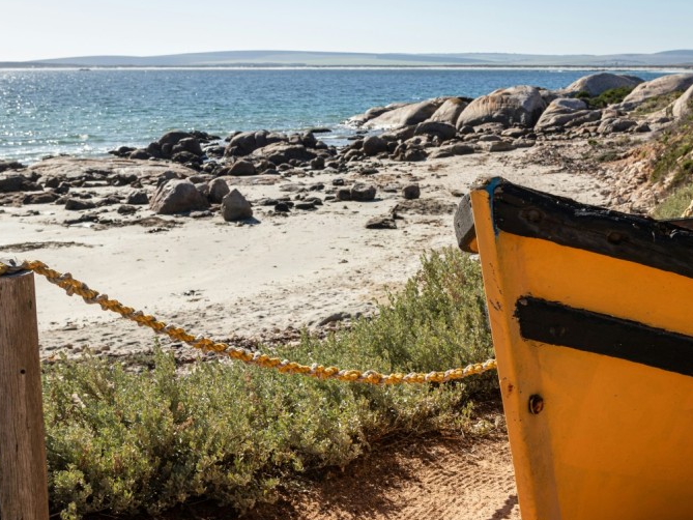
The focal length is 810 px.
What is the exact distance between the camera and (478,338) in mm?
6160

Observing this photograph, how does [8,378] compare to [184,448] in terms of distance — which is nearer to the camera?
[8,378]

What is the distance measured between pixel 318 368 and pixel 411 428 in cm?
131

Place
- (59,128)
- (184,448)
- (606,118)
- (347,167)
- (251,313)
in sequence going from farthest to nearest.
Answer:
(59,128) → (606,118) → (347,167) → (251,313) → (184,448)

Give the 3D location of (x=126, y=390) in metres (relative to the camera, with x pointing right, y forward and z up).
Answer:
(-1.37, 5.11, -0.81)

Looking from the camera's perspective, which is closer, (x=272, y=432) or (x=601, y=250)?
(x=601, y=250)

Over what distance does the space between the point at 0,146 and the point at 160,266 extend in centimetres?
2977

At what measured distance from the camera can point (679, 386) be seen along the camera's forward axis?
3141 millimetres

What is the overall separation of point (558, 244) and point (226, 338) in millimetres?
7067

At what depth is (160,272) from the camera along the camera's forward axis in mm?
13064

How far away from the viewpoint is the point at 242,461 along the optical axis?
4.67 m

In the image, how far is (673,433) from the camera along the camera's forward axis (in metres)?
3.23

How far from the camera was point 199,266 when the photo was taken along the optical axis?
13.4 metres

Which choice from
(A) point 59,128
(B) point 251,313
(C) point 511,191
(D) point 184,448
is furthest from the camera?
(A) point 59,128

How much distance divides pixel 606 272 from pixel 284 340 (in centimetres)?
661

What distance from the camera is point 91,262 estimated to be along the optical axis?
13772 mm

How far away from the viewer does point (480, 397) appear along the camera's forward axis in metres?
5.98

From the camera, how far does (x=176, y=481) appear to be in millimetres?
4378

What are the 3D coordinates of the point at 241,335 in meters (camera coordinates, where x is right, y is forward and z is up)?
(-1.24, 9.69, -0.89)

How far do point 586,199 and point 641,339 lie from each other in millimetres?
14908

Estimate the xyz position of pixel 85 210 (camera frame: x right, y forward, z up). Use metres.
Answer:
(-6.00, 18.97, 1.13)

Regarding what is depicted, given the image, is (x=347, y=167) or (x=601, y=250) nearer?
(x=601, y=250)

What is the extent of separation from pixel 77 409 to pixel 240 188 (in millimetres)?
17399
